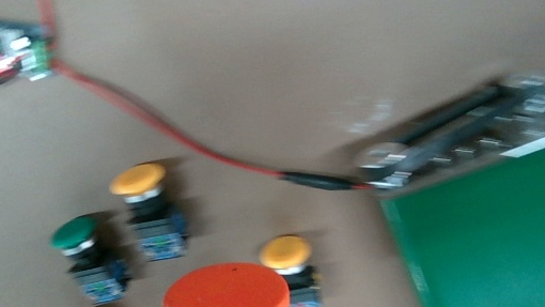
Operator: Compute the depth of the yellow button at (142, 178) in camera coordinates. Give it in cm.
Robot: 32.4 centimeters, roughly.
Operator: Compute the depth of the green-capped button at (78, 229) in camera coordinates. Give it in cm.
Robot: 35.5 centimeters, roughly.
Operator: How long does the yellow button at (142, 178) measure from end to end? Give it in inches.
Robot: It's about 1.7 inches long.
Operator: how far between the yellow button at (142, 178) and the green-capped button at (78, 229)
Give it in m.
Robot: About 0.082 meters apart.
